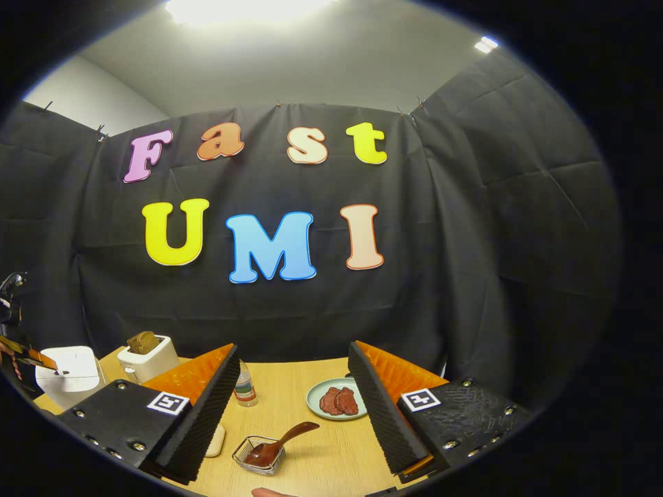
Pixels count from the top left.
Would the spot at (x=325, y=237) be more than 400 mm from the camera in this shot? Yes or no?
yes
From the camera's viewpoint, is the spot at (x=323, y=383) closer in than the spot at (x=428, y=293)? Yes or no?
yes
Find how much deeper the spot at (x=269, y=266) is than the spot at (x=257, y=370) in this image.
approx. 191 mm
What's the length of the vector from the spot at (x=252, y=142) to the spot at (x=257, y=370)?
approx. 1054 mm
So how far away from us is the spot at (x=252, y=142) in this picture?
approx. 851 mm
